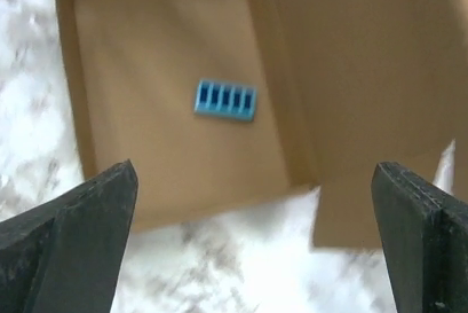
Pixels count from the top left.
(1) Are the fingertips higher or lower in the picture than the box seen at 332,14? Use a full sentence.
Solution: The fingertips are lower in the picture.
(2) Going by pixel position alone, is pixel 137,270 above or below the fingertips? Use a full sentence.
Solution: Pixel 137,270 appears below the fingertips in the image.
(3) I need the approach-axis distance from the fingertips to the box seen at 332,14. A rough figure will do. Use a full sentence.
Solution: Along where the gripper points, the separation between its tips and the box seen at 332,14 is 19 cm.
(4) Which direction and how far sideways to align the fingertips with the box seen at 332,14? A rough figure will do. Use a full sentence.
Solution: In the left-right direction, the box seen at 332,14 is displaced from the claw by 5 cm to the right.
